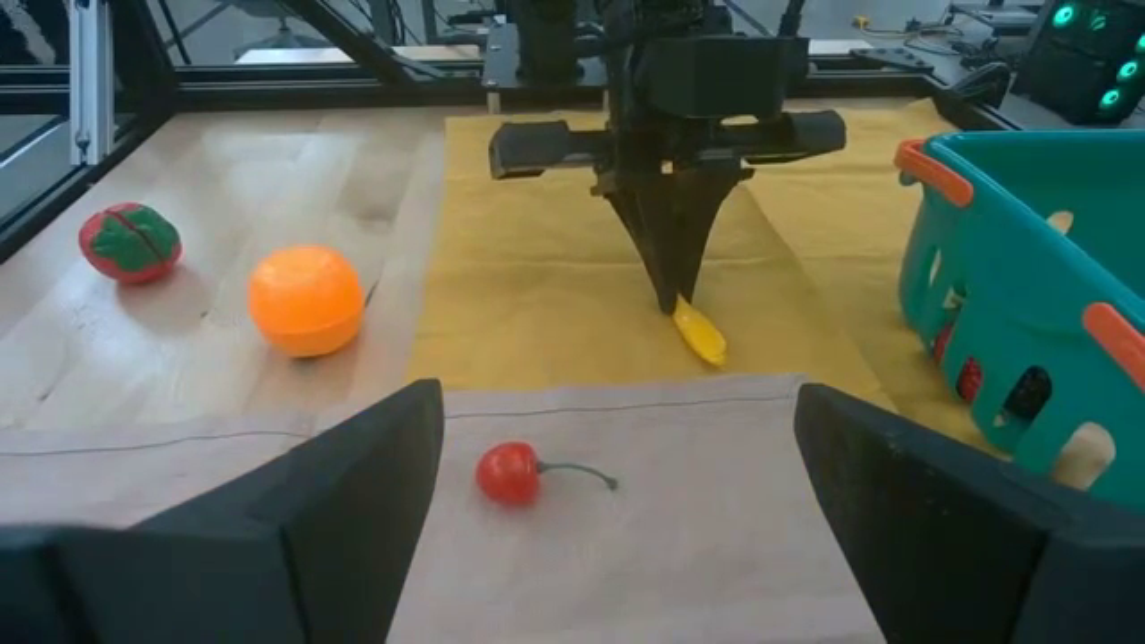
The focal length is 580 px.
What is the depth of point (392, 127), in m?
0.500
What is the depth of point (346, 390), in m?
0.272
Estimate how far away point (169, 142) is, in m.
0.477
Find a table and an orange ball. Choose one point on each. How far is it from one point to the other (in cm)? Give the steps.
Table: at (213, 405), depth ≈ 26.5 cm
Orange ball: at (306, 299), depth ≈ 26.9 cm
Gap across the image ≈ 6.4 cm
Depth gap = 26.9 - 26.5 = 0.4 cm
Total distance = √(gap across the image² + depth gap²) = √(6.4² + 0.4²) = 6.4 cm
